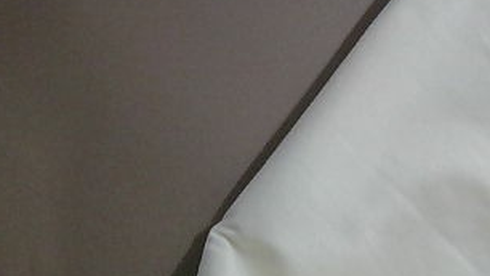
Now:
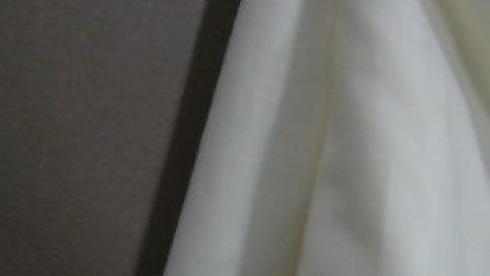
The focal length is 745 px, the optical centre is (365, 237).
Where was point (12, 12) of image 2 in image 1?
[275, 8]
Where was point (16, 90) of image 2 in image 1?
[267, 35]
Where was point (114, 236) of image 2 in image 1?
[283, 102]
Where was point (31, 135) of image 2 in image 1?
[267, 53]
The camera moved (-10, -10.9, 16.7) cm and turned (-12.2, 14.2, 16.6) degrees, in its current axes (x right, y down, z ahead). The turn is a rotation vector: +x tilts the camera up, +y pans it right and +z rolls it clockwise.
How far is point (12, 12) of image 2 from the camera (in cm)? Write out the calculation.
In image 1: (275, 8)
Lens distortion: small
Corrected for the turn = (275, 8) rotated by (12.2, -14.2, -16.6) degrees = (-40, -134)
Parallax in y = -134 - 12 = -146 px
Pixels from centre = -134 - 237 = -371 px
Depth = (focal length × move down - pixels from centre × move ahead) / parallax = (745 × (-10.9) - (-371) × 16.7) / (-146) = (-8120.5 - (-6195.7)) / (-146) = -1924.8 / (-146) = 13.2 cm
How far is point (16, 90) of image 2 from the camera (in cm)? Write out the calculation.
In image 1: (267, 35)
Lens distortion: small
Corrected for the turn = (267, 35) rotated by (12.2, -14.2, -16.6) degrees = (-37, -98)
Parallax in y = -98 - 90 = -188 px
Pixels from centre = -98 - 237 = -335 px
Depth = (focal length × move down - pixels from centre × move ahead) / parallax = (745 × (-10.9) - (-335) × 16.7) / (-188) = (-8120.5 - (-5594.5)) / (-188) = -2526 / (-188) = 13.4 cm
